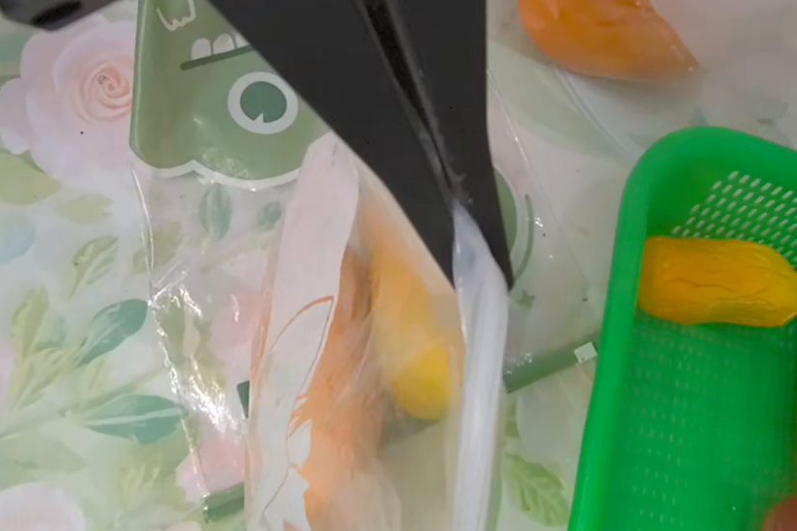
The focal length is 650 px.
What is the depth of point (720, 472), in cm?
41.8
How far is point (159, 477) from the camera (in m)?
0.362
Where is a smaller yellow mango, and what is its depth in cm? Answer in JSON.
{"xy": [708, 282], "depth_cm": 40.6}
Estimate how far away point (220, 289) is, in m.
0.396
